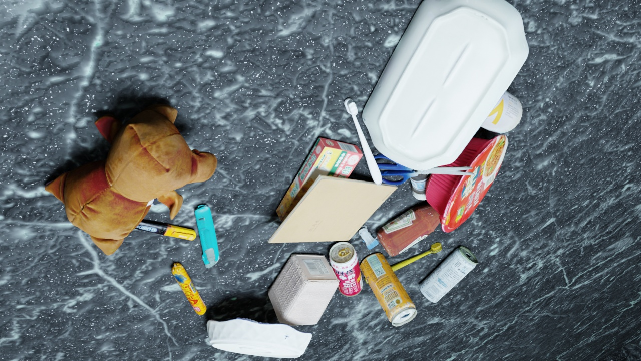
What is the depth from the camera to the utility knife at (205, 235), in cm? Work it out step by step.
Opposite edges: (201, 204), (212, 266)
Real size parallel to the image plane ≈ 10.2 cm
Apparent size = √((212 − 201)² + (266 − 204)²) = 63 px
Focal length ≈ 460 px
Depth = focal length × real size / apparent size = 460 × 10.2 / 63 = 74.5 cm
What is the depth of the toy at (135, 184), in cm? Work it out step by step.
Opposite edges: (176, 109), (72, 224)
Real size parallel to the image plane ≈ 18.9 cm
Apparent size = √((176 − 72)² + (224 − 109)²) = 155 px
Depth = focal length × real size / apparent size = 460 × 18.9 / 155 = 56.1 cm
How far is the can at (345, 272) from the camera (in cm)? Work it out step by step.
Opposite edges: (339, 241), (350, 296)
Real size parallel to the image plane ≈ 11.1 cm
Apparent size = √((350 − 339)² + (296 − 241)²) = 56 px
Depth = focal length × real size / apparent size = 460 × 11.1 / 56 = 91.2 cm
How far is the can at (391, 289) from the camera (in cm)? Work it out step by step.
Opposite edges: (367, 255), (407, 323)
Real size parallel to the image plane ≈ 15.8 cm
Apparent size = √((407 − 367)² + (323 − 255)²) = 79 px
Depth = focal length × real size / apparent size = 460 × 15.8 / 79 = 92.0 cm
